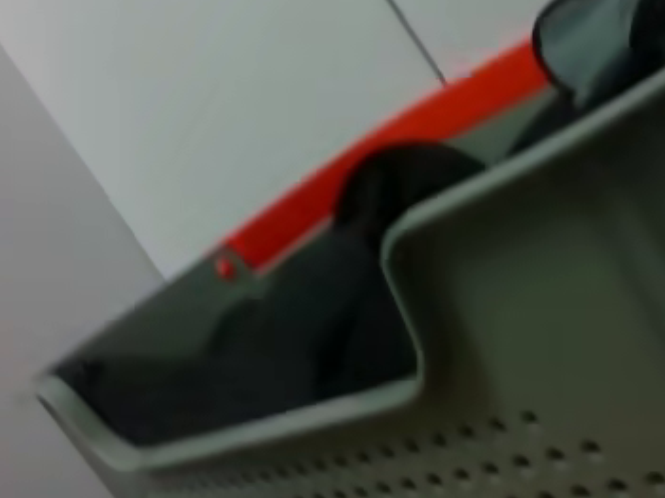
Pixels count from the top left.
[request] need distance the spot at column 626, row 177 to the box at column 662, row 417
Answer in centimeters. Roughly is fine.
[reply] 5
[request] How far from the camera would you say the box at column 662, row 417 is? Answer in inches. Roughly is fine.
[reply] 9
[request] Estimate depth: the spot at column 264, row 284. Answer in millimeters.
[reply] 530
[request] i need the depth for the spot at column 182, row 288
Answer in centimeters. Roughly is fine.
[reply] 52
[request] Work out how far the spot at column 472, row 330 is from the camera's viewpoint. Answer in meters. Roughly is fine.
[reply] 0.25
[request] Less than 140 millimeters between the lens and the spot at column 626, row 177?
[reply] no
